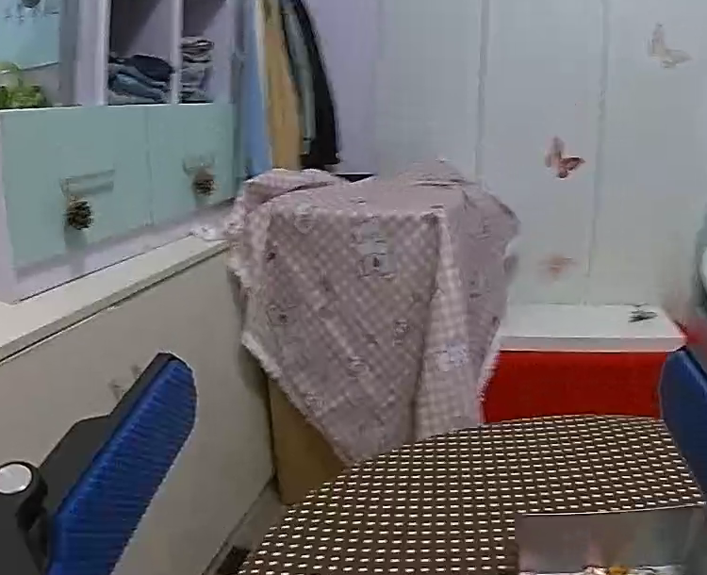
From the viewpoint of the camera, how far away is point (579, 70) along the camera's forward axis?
166.4cm

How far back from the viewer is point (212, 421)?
1.224 meters

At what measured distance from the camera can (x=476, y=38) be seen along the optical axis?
5.644 feet

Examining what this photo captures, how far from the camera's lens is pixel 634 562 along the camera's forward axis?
0.383m

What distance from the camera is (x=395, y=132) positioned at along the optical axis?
6.163 feet

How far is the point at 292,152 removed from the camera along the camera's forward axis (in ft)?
4.999

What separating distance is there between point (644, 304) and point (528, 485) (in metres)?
1.556

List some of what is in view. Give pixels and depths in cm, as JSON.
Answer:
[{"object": "pink checked cloth", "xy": [378, 287], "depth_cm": 125.4}, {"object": "red bench", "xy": [576, 372], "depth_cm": 159.1}]

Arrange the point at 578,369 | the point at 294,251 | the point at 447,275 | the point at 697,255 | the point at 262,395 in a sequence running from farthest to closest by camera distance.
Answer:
the point at 697,255 → the point at 578,369 → the point at 262,395 → the point at 294,251 → the point at 447,275

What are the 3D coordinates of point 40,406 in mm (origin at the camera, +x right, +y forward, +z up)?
(-444, 730, -183)

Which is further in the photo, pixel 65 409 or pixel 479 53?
pixel 479 53

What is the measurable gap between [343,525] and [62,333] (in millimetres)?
528

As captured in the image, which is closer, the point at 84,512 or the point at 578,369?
the point at 84,512

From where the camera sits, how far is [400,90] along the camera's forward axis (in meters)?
1.833

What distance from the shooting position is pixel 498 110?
1.773m

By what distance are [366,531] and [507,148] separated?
156.0 cm

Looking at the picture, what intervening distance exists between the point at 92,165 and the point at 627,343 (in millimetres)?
1464

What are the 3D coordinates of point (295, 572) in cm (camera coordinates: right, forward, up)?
(-5.1, 42.3, -22.7)
